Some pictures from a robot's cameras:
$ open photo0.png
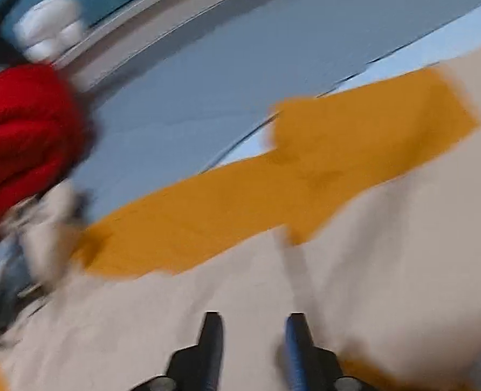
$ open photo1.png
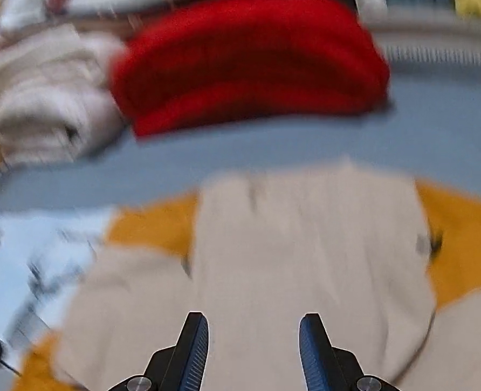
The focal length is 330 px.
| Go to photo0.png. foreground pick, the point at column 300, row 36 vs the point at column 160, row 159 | The point at column 160, row 159. |
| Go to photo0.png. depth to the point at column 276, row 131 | 26.2 centimetres. |
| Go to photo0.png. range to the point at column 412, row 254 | 17.3 centimetres. |
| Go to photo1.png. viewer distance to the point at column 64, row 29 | 67.5 centimetres. |
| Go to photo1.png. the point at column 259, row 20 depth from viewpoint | 51.3 centimetres. |
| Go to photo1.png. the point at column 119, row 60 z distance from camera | 69.5 centimetres. |
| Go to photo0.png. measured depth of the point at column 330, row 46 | 41.9 centimetres. |
